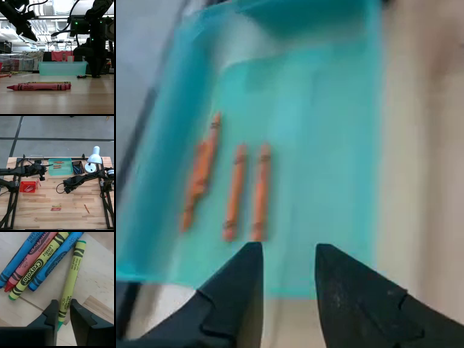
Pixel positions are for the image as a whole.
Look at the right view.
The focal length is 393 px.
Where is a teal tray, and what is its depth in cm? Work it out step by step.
Location: (324, 116)
Opposite edges: (149, 124), (380, 137)
Size in the image = sqrt((380 - 149)^2 + (137 - 124)^2) = 231 px
Physical size ≈ 19.9 cm
Distance from the camera = focal length * physical size / size in the image = 393 * 19.9 / 231 = 33.9 cm
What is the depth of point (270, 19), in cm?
36.0
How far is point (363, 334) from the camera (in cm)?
6.9
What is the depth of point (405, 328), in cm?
6.2
